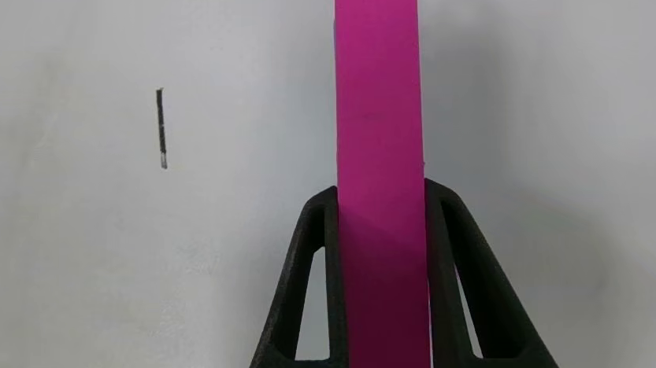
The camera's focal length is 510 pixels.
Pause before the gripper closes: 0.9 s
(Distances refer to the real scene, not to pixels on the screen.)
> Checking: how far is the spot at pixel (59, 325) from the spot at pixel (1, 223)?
About 3.7 cm.
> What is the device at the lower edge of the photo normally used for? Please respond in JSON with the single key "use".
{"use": "grasping and holding objects"}
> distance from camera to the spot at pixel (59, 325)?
About 14.9 cm.
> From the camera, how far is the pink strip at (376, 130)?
About 12.3 cm.
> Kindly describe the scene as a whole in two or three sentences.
A long, flat, bright pink strip runs from the top of the view to the bottom, passing between two black gripper fingers with open frames. Behind it is a pale grey surface with soft shadows and faint smudges. A short, thin dark mark or piece lies to the left of the strip.
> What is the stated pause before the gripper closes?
0.9 s
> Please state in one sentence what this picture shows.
The picture shows a bright pink strip between two black gripper fingers, above a pale grey surface with a short dark mark on it.
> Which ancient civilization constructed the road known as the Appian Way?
The Appian Way was constructed by the ancient Romans.
